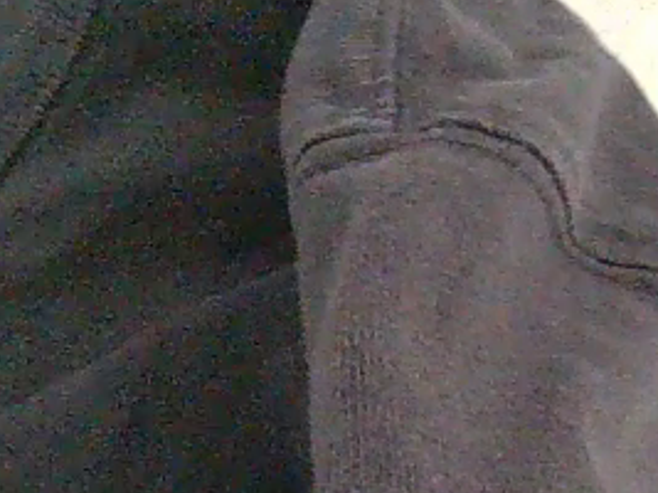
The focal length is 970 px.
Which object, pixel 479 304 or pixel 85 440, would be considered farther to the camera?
pixel 85 440

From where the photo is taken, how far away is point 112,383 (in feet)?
0.594

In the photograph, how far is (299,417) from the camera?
0.617ft

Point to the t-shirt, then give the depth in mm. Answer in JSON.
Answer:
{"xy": [454, 341], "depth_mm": 126}

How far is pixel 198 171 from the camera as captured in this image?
188 mm

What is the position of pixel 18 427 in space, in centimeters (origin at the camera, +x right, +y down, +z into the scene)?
(-5.6, 3.3, 17.6)

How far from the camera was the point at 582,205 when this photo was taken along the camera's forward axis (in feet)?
0.551

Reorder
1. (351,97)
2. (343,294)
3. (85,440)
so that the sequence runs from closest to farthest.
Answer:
(343,294) < (351,97) < (85,440)

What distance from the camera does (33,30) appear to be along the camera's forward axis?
182mm

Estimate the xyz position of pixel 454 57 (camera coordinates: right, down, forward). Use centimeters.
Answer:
(2.2, -3.2, 16.8)

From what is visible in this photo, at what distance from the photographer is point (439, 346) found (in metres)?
0.124

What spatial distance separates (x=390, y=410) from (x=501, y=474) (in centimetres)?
1.5

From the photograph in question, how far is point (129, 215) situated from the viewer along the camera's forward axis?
18.4 cm

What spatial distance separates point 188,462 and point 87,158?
0.059 meters

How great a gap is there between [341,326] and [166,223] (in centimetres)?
7.4

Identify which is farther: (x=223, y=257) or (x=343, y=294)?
(x=223, y=257)

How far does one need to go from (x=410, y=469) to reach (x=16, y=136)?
0.349 feet

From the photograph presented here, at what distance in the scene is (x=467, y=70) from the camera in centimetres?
16.8
